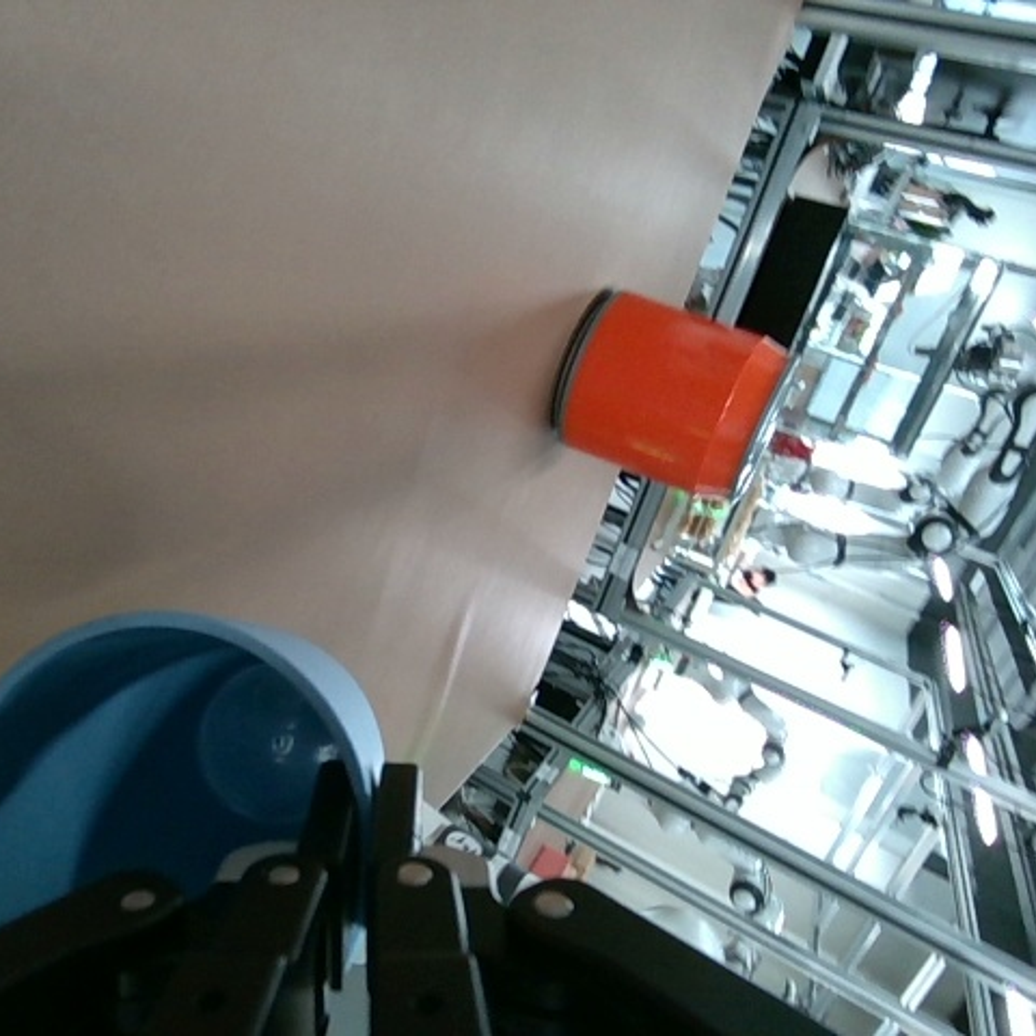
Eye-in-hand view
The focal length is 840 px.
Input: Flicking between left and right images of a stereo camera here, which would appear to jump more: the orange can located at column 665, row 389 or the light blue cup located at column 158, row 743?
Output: The light blue cup.
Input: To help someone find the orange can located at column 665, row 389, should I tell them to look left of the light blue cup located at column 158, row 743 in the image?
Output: No.
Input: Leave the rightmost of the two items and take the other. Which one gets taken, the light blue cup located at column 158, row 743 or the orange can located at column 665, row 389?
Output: The light blue cup.
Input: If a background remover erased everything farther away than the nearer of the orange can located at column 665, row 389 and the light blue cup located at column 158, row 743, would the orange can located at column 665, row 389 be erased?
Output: Yes.
